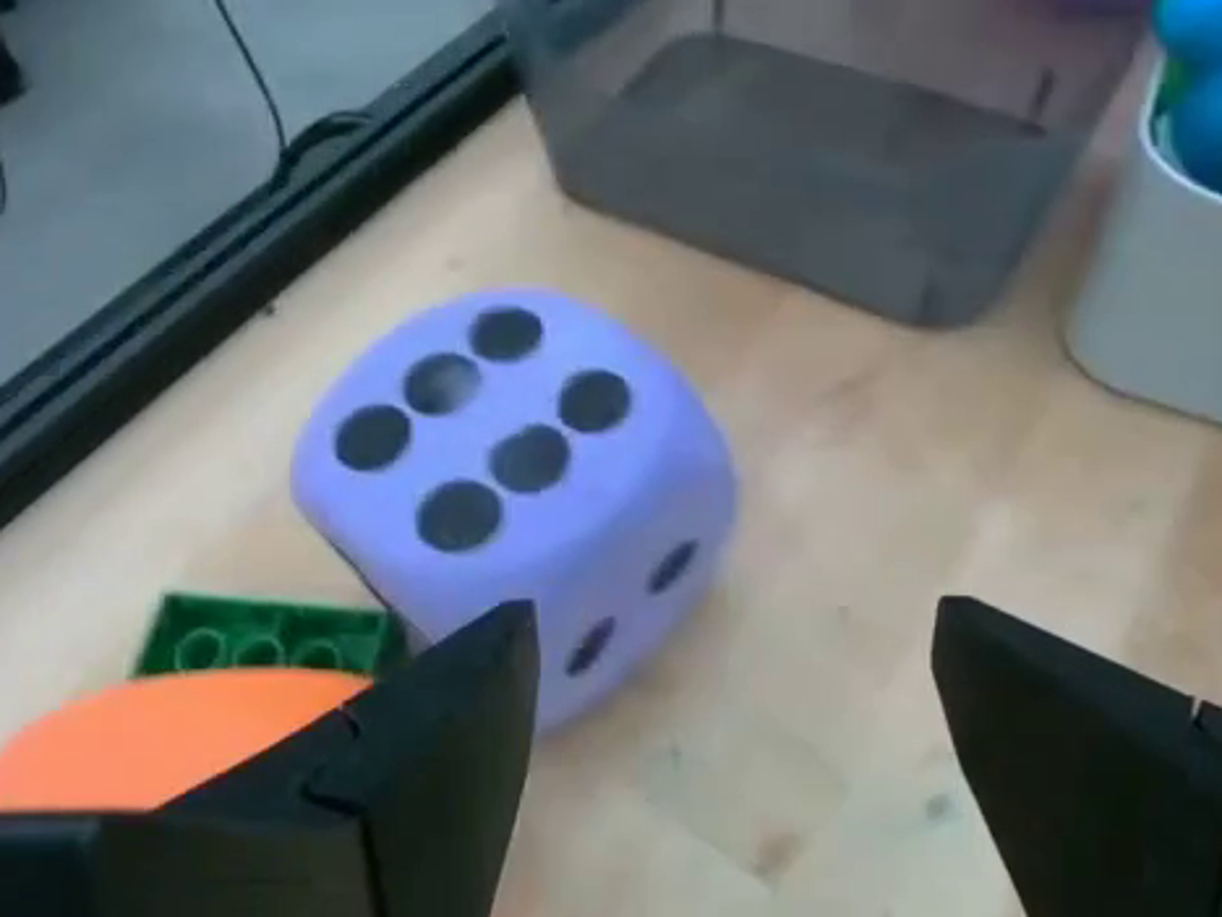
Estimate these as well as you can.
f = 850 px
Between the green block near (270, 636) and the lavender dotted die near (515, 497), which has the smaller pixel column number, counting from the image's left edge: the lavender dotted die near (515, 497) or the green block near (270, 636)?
The green block
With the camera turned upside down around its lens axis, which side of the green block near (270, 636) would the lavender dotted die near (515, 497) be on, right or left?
Left
